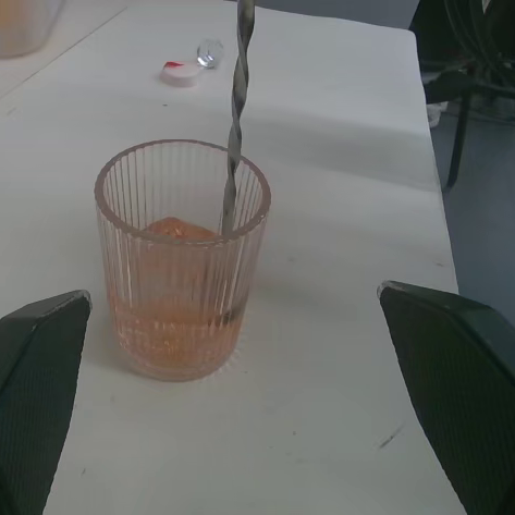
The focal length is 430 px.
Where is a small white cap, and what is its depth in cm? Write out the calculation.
Pixel: (179, 73)
Opposite edges: (161, 73), (198, 75)
Span in the image = sqrt((198 - 161)**2 + (75 - 73)**2) = 37 px
Real span ~ 3.8 cm
Depth = focal length * real span / span in the image = 430 * 3.8 / 37 = 44.2 cm
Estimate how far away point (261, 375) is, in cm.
21.6
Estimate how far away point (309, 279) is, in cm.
26.2
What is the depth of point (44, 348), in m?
0.075
